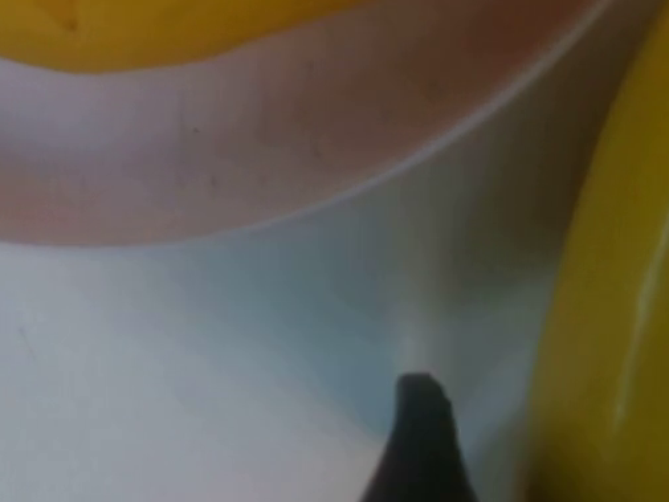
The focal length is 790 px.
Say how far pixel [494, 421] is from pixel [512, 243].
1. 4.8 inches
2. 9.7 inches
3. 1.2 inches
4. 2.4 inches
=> 3
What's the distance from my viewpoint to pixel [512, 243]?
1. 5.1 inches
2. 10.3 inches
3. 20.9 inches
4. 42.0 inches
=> 1
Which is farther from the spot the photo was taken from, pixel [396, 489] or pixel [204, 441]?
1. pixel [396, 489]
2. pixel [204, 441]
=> 2
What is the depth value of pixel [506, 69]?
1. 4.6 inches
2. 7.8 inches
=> 1
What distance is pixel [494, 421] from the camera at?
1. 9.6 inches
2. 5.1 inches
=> 2
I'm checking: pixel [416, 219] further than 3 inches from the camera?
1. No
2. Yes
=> 2
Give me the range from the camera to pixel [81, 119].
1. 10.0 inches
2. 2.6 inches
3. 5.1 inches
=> 3
